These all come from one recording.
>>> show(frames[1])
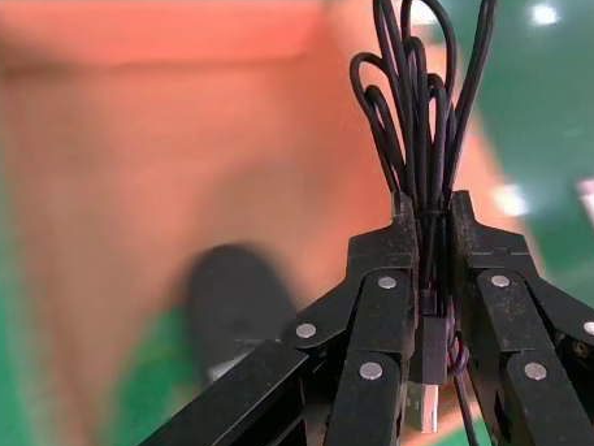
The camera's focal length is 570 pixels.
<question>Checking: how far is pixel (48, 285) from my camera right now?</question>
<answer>14.1 inches</answer>
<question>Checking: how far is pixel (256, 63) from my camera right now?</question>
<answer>18.0 inches</answer>
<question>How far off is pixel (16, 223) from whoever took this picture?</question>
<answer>14.5 inches</answer>
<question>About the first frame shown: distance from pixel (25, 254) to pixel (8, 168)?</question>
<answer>2.2 inches</answer>
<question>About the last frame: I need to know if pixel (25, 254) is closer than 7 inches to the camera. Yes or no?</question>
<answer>No</answer>
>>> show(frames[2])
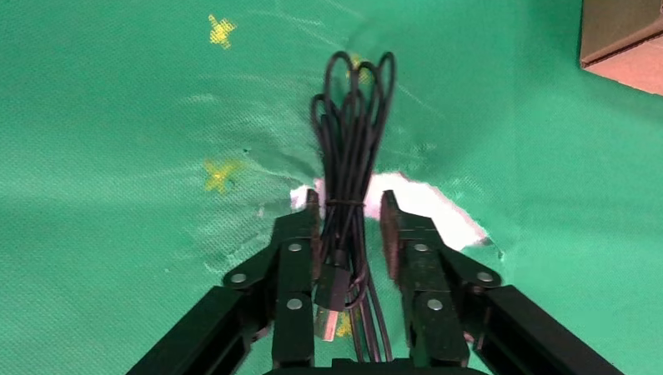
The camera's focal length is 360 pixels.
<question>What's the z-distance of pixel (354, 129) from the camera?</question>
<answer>6.9 inches</answer>
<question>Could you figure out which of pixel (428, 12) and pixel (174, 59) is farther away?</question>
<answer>Pixel (428, 12)</answer>
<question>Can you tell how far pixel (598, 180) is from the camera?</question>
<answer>8.5 inches</answer>
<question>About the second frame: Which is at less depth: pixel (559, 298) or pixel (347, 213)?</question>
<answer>Pixel (347, 213)</answer>
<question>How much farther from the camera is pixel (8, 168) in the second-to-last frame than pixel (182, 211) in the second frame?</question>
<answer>8.1 inches</answer>
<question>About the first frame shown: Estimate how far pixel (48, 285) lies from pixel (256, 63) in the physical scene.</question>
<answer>8.6 inches</answer>
